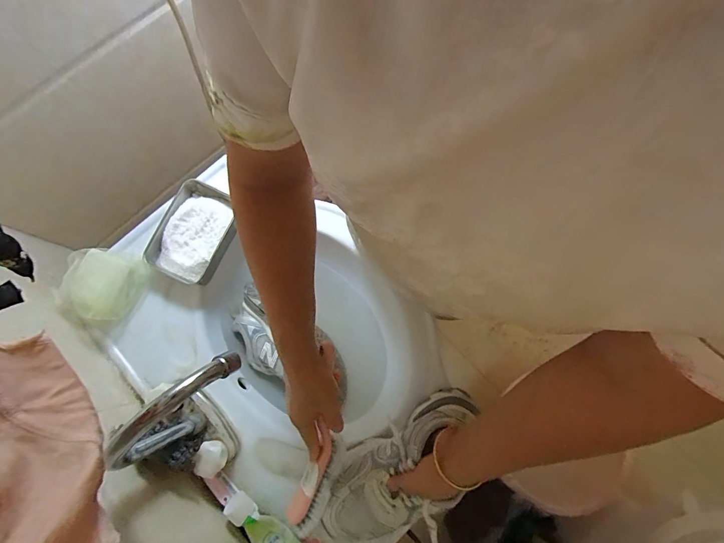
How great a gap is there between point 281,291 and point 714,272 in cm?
30.8

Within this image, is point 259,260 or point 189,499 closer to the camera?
point 259,260

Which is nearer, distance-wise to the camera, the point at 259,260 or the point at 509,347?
the point at 259,260

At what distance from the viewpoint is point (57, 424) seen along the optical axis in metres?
0.209

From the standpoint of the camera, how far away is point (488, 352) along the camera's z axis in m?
1.203

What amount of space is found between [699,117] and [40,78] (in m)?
0.637

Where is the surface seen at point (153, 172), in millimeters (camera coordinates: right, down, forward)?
(-418, -200, 703)

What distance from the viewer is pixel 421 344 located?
513mm

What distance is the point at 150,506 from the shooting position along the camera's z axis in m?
0.398

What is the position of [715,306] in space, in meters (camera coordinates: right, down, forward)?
(0.145, 0.014, 0.143)

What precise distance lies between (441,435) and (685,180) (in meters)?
0.358

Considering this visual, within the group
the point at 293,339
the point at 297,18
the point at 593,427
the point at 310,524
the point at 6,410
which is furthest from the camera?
the point at 310,524

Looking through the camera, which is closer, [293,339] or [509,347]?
[293,339]

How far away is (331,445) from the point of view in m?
0.432

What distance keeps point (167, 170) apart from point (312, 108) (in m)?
0.667

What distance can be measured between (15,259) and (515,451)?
1.414ft

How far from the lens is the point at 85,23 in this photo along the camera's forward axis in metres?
0.433

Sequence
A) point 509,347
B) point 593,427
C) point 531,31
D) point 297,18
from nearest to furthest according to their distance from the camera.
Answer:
point 531,31 → point 297,18 → point 593,427 → point 509,347

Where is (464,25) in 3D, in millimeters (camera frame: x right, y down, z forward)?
(39, -93, 132)

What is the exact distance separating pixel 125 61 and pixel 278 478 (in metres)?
0.621

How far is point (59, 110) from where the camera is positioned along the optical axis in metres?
0.488

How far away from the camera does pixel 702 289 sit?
5.64 inches

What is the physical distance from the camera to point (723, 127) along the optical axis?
11.3 cm
